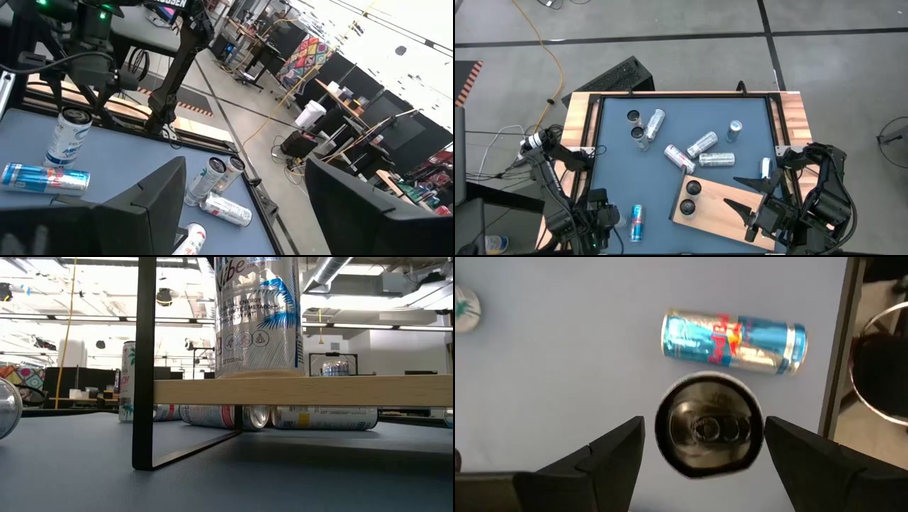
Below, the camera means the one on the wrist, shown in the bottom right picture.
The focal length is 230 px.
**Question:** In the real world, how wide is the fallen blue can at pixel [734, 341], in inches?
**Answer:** My estimate is 1.9 inches.

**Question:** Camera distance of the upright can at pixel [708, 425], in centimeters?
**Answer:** 11.7 centimeters, roughly.

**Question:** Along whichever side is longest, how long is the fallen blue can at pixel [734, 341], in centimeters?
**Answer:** close to 13.8 centimeters

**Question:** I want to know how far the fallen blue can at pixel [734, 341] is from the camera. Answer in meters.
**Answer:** It's roughly 0.217 meters from the lens.

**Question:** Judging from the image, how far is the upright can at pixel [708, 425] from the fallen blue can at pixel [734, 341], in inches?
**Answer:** It's about 4.9 inches.

